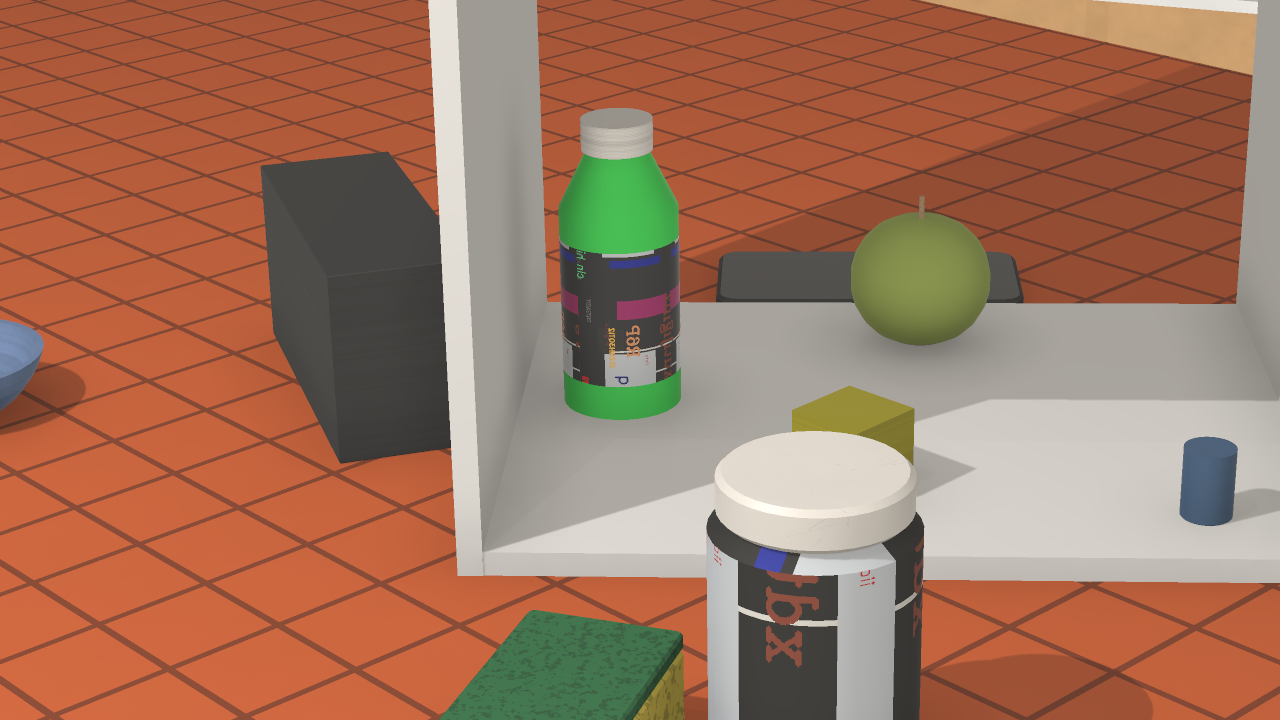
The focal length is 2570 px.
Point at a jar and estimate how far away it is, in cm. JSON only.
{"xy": [814, 581], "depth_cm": 78.5}
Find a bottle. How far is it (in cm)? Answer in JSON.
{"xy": [619, 273], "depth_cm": 106.0}
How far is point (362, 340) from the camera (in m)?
1.055
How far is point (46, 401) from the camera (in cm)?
114.1
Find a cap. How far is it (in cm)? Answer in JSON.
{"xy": [1208, 481], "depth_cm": 97.3}
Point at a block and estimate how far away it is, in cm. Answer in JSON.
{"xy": [360, 301], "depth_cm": 104.9}
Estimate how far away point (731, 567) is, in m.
0.798
